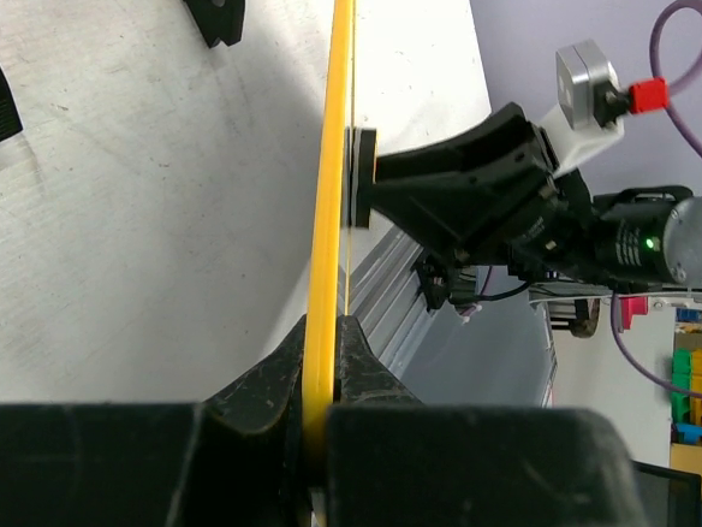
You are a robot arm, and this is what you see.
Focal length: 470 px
The depth of the spot at pixel (648, 409) is 2.441 m.
The 3D distance between the spot at pixel (670, 356) and the spot at pixel (351, 272) comes to 2.828 m.
The distance between the lens and the spot at pixel (575, 158) is 0.307 m.
